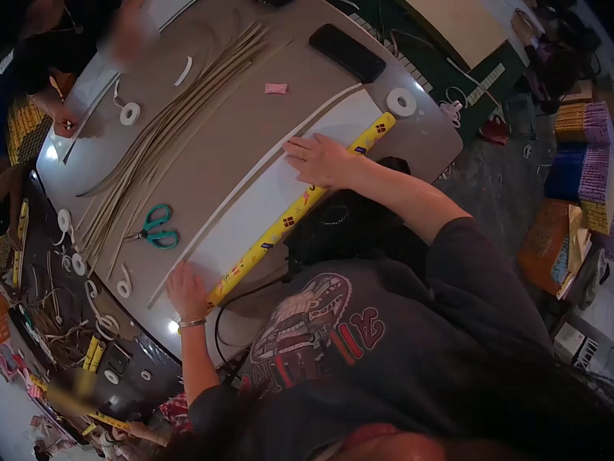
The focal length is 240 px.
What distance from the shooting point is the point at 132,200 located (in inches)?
18.03

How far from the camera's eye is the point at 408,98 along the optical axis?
43.7 centimetres

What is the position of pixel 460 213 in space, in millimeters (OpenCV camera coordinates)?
(215, -24, 287)

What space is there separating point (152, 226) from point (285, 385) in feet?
1.478

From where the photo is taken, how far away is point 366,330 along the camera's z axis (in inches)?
8.01

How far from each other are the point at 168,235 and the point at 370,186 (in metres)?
0.427

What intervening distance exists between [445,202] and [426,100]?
0.308 meters

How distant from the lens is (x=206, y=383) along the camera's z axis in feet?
1.151

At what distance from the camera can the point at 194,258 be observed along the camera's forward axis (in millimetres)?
492

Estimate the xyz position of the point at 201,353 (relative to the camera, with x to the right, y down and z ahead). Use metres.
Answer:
(-0.207, 0.245, 0.403)

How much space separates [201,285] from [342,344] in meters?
0.384

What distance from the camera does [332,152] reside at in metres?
0.382

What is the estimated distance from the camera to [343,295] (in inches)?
10.42

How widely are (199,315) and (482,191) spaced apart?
1.591 meters

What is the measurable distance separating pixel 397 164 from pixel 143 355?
0.878 m

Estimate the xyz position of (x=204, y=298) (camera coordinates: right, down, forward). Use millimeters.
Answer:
(-223, 148, 480)

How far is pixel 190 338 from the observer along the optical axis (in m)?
0.412

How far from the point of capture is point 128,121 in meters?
0.405
